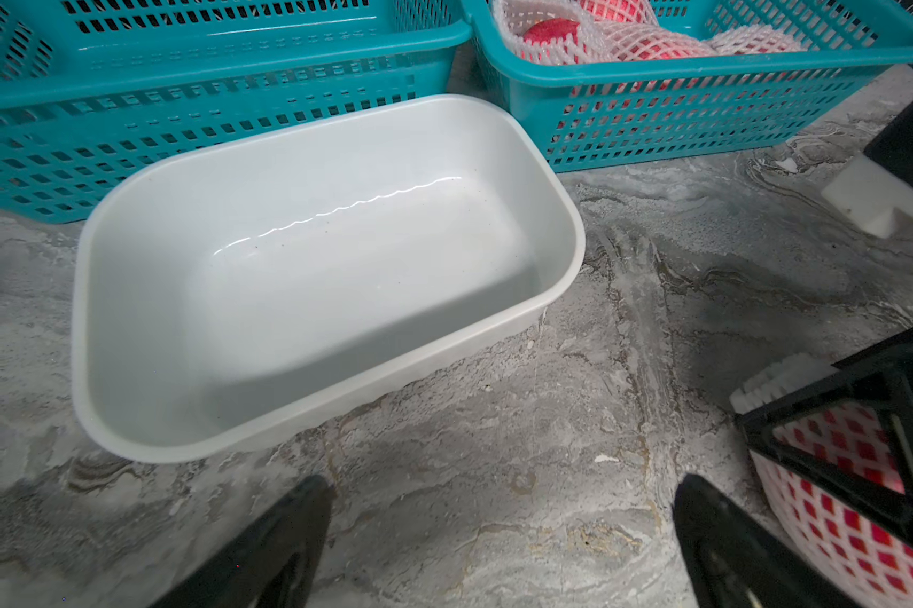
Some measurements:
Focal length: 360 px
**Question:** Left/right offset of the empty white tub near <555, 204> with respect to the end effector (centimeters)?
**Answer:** 3.1 right

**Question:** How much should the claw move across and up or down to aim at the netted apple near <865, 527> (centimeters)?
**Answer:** 15.9 right, then 6.9 down

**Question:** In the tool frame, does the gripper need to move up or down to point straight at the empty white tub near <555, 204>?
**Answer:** up

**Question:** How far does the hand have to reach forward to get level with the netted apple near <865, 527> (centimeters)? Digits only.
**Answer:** 3.6

